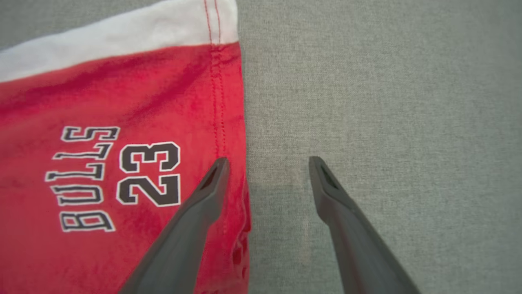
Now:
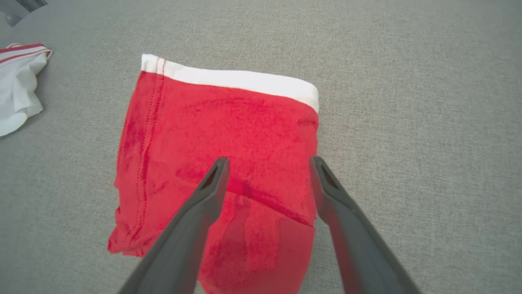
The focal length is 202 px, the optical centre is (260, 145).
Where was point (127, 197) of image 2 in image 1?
out of view
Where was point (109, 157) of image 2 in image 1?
out of view
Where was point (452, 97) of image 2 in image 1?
[310, 30]
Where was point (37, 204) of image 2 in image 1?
out of view
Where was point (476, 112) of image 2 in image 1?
[339, 46]
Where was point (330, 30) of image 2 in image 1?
out of view
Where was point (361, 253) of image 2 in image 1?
on the gripper
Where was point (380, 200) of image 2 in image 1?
hidden
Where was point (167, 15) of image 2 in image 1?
out of view
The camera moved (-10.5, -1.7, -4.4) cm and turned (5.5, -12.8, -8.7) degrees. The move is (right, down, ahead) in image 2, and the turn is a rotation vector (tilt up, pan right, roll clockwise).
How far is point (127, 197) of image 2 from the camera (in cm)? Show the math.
Same point in image 1: out of view, so can't triangulate
Depth by eye ~ 15.3 cm
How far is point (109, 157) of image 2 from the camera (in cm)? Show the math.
Same point in image 1: out of view, so can't triangulate
Depth by eye ~ 21.1 cm
